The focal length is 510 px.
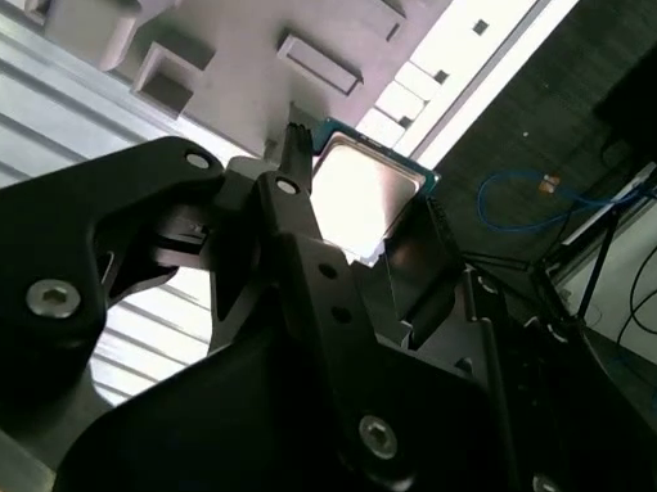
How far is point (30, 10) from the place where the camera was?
27.6cm

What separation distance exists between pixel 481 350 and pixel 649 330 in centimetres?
167.8

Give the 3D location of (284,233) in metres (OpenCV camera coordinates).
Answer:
(-0.008, -0.002, 0.094)

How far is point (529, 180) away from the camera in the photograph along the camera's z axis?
4.447ft

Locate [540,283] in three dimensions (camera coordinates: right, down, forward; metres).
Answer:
(0.553, 0.096, 1.337)

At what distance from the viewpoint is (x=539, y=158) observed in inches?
51.93

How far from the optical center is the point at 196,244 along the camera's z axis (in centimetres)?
10.8

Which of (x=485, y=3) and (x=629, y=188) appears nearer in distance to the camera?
(x=485, y=3)

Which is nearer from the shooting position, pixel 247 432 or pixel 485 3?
pixel 247 432

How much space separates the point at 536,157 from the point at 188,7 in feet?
3.90

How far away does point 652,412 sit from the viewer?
1.78 m

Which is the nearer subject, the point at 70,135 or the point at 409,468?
the point at 409,468

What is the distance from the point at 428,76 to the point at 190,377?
0.32 m

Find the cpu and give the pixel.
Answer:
(364, 181)

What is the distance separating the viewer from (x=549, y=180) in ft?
4.45

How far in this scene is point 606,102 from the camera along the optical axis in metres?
1.22

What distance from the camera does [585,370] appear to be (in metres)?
0.11

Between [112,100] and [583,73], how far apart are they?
3.825 ft
